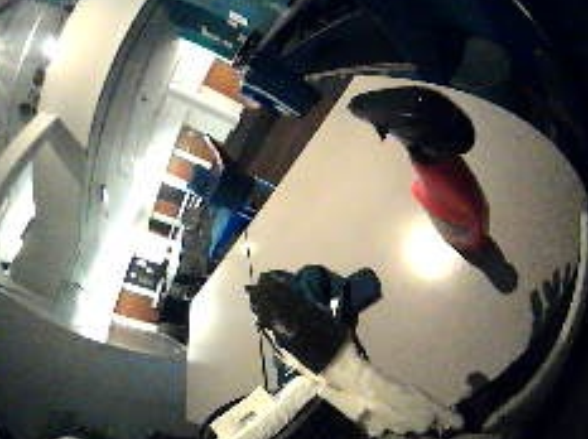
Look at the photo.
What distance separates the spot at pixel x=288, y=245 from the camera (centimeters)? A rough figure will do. The camera is 62 cm from the spot at pixel x=288, y=245.
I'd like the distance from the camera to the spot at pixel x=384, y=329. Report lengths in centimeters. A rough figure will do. Looks like 30 cm.
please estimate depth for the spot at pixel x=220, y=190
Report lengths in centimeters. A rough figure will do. I'd say 178 cm.
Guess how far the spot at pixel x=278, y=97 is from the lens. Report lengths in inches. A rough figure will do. 88 in.
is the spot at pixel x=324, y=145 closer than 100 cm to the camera yes
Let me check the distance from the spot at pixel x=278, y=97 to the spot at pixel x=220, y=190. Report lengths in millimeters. Straight line: 1496 mm.
